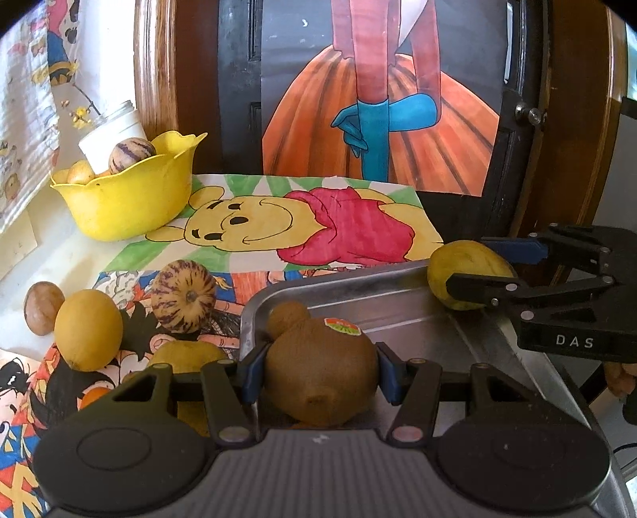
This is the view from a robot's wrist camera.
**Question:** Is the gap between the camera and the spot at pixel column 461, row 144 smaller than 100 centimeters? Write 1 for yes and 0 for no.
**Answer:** 1

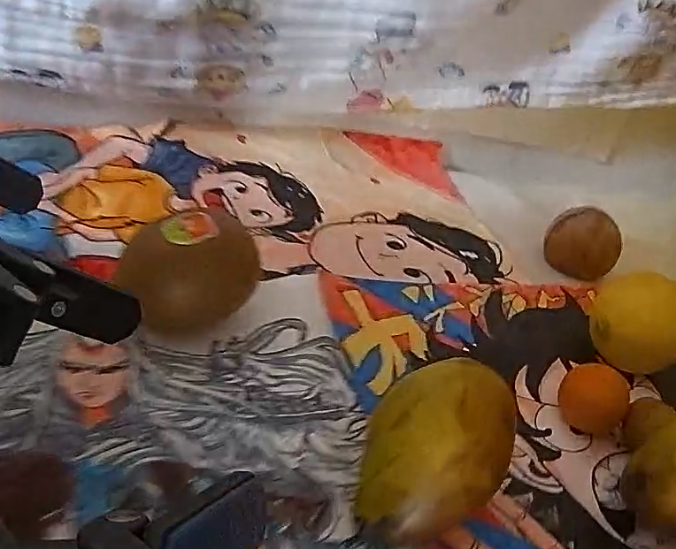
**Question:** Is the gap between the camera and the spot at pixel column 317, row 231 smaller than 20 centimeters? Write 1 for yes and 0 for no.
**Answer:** 0

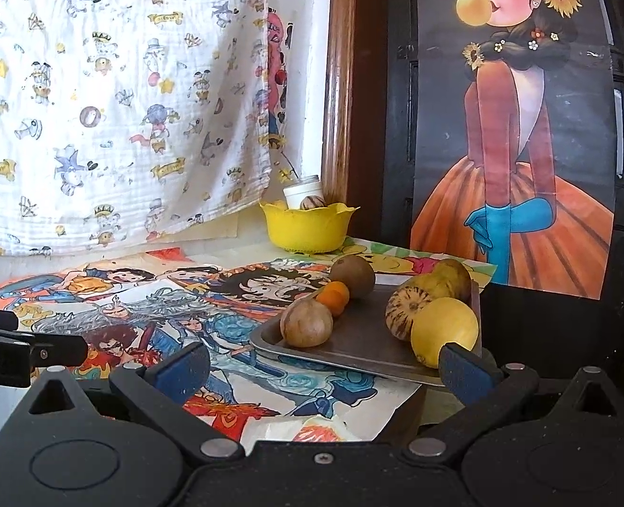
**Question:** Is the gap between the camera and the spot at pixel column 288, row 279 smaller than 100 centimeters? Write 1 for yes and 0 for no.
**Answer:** 1

